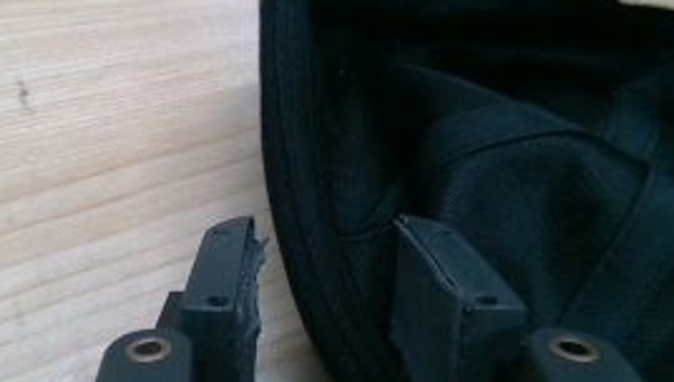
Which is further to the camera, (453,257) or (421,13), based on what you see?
(421,13)

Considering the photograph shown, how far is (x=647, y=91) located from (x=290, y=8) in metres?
0.134

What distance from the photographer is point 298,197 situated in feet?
0.331

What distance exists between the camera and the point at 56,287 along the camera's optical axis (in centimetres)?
13.5

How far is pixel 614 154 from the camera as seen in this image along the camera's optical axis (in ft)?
0.438

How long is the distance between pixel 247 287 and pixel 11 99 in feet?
0.437

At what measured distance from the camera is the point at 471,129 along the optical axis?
0.458 ft

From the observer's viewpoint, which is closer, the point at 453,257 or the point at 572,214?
the point at 453,257

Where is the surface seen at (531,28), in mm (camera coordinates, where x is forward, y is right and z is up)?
(190, 62, 52)

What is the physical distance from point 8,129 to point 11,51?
37 mm

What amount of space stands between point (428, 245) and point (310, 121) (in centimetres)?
3.6

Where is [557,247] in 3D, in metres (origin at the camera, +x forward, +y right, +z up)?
(0.126, 0.048, -0.013)

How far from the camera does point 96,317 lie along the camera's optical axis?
13.2 cm

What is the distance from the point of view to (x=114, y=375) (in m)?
0.060

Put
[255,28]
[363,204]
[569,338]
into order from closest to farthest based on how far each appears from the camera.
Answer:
[569,338] → [363,204] → [255,28]

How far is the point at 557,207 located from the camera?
0.129m

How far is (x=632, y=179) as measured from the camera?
5.17 inches

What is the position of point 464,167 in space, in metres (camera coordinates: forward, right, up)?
(0.130, 0.028, 0.005)

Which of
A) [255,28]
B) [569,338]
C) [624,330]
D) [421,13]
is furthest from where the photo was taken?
[255,28]

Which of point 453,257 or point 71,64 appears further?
point 71,64

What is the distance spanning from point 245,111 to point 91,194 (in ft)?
0.187

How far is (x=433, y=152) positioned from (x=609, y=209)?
4.0 cm

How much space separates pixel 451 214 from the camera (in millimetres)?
127
